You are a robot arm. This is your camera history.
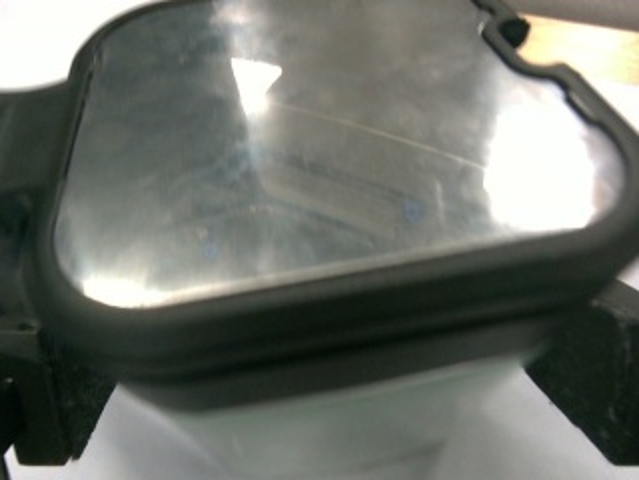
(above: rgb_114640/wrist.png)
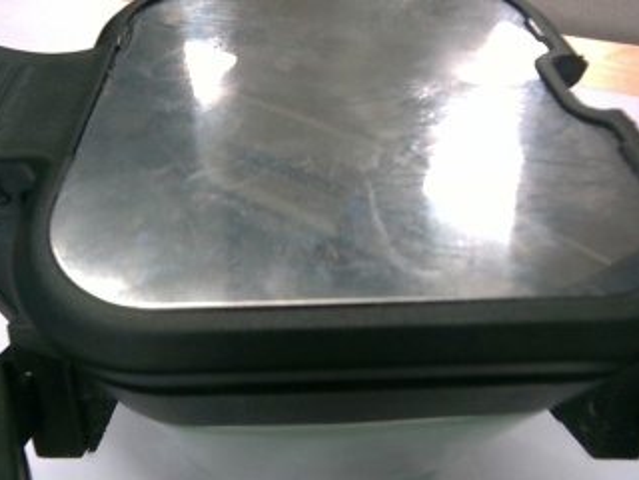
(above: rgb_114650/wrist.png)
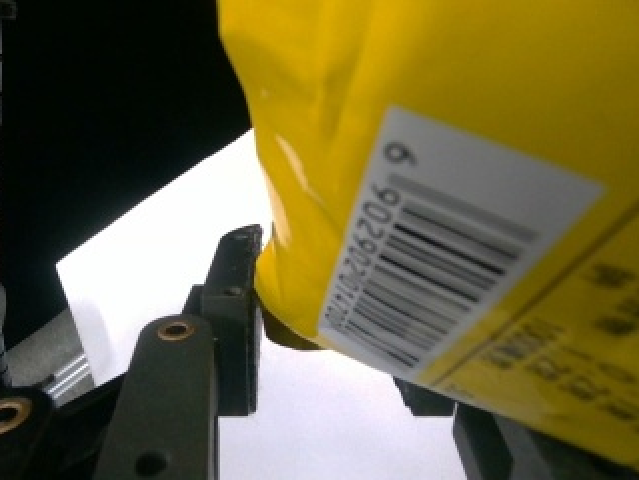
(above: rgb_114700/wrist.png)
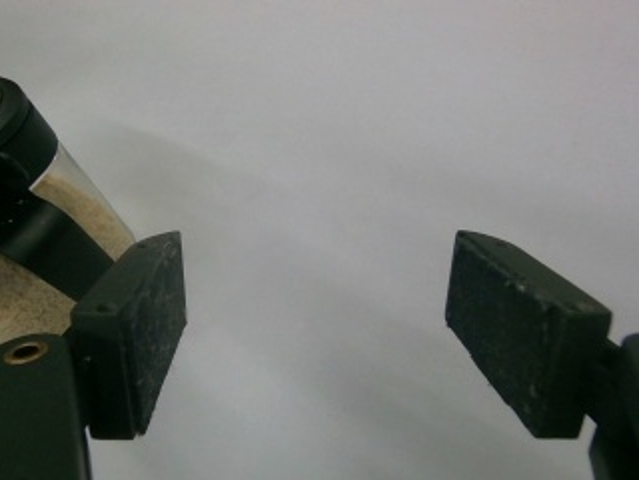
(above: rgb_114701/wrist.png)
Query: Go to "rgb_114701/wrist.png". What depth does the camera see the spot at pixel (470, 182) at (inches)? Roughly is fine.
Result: About 8 inches.
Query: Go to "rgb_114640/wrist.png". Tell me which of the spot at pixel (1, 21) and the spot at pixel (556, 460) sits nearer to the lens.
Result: It's the spot at pixel (556, 460).
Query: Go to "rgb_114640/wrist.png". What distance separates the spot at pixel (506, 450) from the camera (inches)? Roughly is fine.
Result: It's about 4 inches away.
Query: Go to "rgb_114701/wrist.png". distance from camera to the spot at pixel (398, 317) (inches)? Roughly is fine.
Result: Estimated at 6 inches.
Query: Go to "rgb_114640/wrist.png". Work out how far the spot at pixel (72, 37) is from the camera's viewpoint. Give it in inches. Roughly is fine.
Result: 10 inches from the camera.
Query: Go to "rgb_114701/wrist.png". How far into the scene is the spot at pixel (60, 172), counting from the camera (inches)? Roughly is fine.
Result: 6 inches.
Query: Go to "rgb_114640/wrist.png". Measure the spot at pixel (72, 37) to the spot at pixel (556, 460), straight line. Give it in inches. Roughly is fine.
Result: 12 inches
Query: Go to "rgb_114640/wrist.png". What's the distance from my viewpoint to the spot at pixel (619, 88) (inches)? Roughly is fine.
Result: 8 inches or so.
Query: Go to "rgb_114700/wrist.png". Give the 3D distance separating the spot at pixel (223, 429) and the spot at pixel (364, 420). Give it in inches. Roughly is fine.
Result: Around 3 inches, point to point.
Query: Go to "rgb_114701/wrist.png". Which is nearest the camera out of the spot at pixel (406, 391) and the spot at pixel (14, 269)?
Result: The spot at pixel (14, 269) sits closer.
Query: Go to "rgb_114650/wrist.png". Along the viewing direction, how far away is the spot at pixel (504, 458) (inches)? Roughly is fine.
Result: 4 inches.
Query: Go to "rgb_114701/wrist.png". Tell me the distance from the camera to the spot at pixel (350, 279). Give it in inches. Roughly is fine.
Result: I'd estimate 7 inches.
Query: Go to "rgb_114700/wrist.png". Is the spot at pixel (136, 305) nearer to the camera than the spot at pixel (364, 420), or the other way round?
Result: The spot at pixel (364, 420), I think.
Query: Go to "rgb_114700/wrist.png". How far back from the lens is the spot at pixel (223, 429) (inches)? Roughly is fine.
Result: It's 9 inches away.
